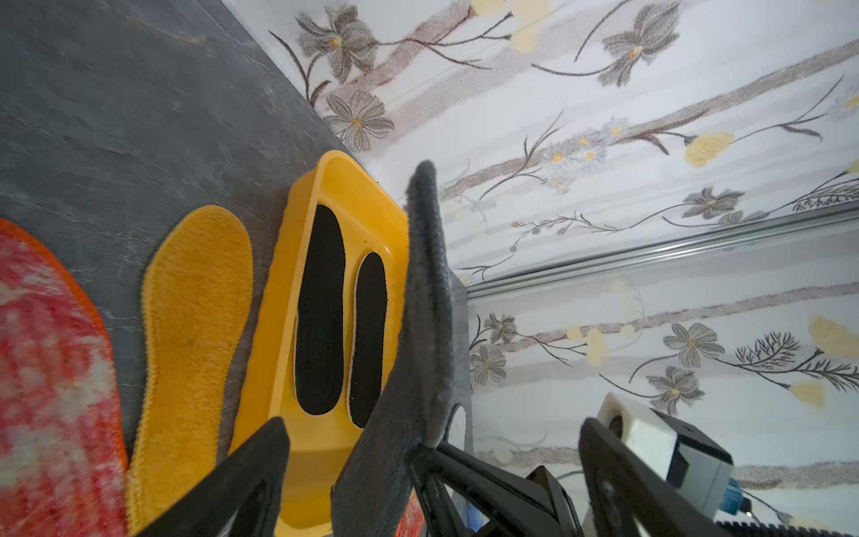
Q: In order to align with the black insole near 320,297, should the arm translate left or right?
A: left
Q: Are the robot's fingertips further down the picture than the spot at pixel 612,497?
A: no
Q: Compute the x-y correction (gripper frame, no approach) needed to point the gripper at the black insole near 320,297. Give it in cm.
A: left 13.5, then down 10.1
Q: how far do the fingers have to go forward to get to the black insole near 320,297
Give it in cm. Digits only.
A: 23.2
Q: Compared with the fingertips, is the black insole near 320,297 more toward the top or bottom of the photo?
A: top
